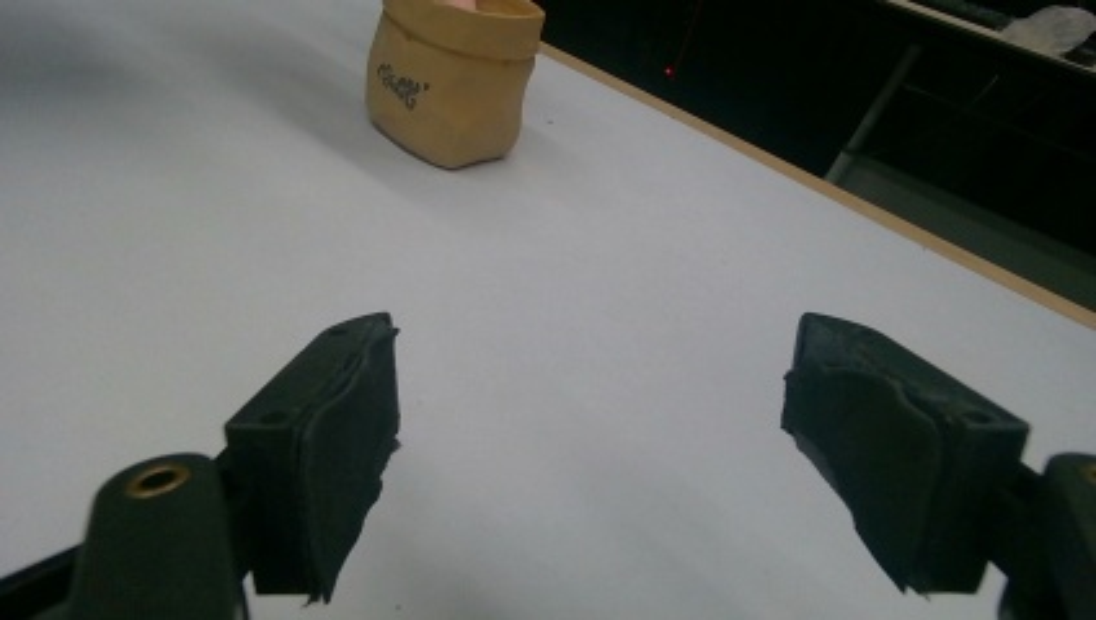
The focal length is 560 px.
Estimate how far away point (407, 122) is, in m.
0.28
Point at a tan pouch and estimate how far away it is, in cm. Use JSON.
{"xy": [445, 89], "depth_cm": 26.1}
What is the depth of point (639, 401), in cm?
19.5
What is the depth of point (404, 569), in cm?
13.3
